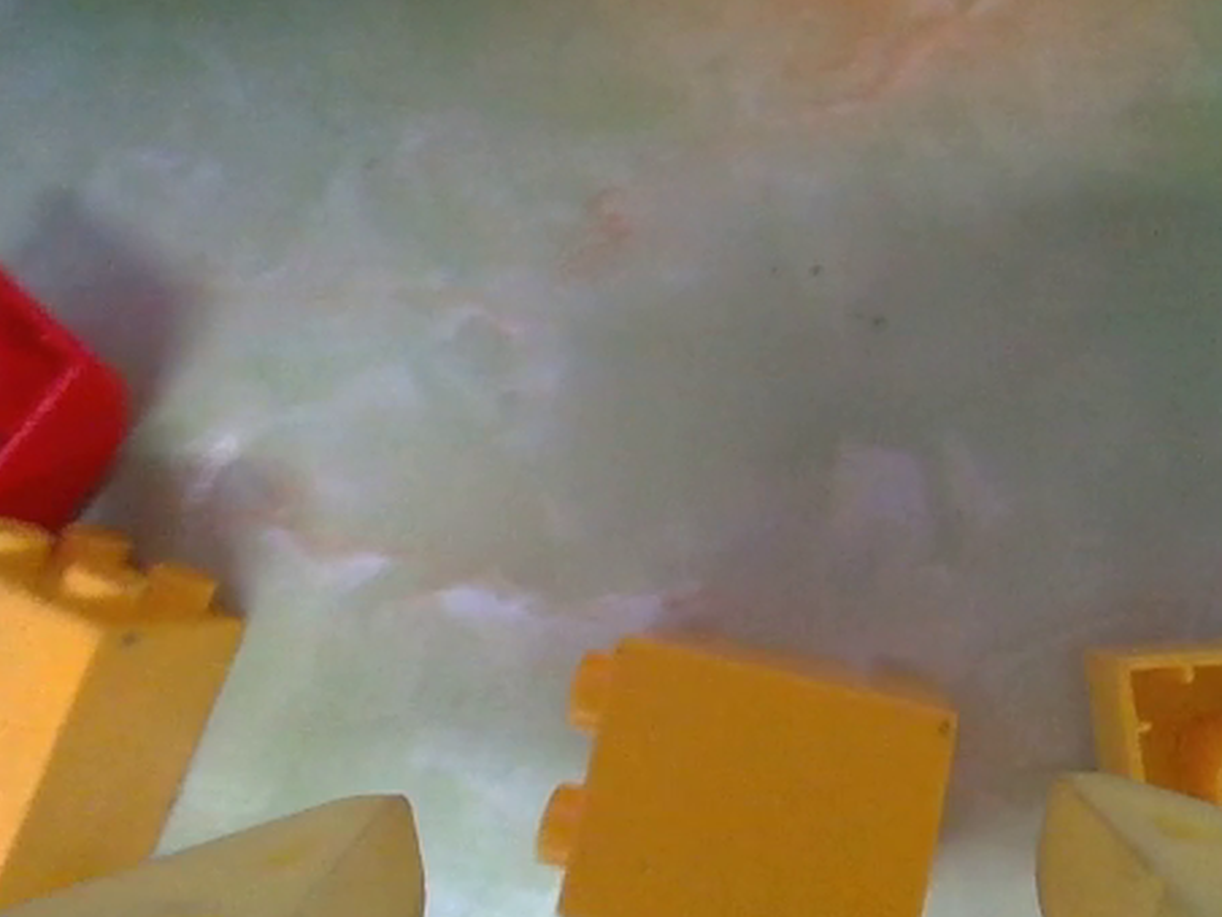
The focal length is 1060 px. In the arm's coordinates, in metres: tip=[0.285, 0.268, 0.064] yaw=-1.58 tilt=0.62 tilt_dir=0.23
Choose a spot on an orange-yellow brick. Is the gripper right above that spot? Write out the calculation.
Orange-yellow brick: at (31, 685)
Going straight down, the gripper lands at: (760, 794)
Offset right in the picture ≈ -0.090 m
Offset up in the picture ≈ 0.012 m
Picture right, in the arm's axes = (cos(yaw), sin(yaw)) = (cos(-1.58), sin(-1.58)) = (-0.009, -1.000)
Picture up, in the arm's axes = (-sin(yaw), cos(yaw)) = (1.000, -0.009)
Move = offset right × picture right + offset up × picture up = -0.090 × (-0.009, -1.000) + 0.012 × (1.000, -0.009) = (0.013, 0.090) m
Goal = tip + move = (0.285, 0.268) + (0.013, 0.090) = (0.298, 0.358) m
Length of the move = √(0.013² + 0.090²) = 0.091 m
Lined up (within 0.02 m)? 0.091 ≥ 0.02, so no
